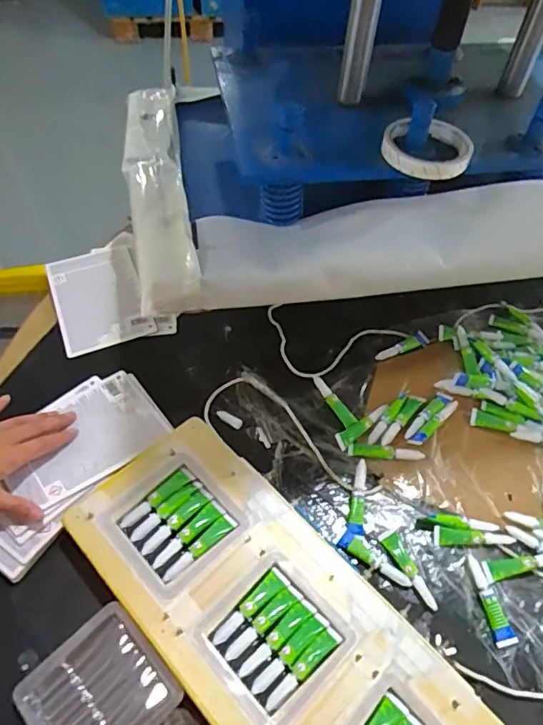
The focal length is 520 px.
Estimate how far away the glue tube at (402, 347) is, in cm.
66.9
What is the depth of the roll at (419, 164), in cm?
52.7
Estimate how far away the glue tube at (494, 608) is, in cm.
49.0
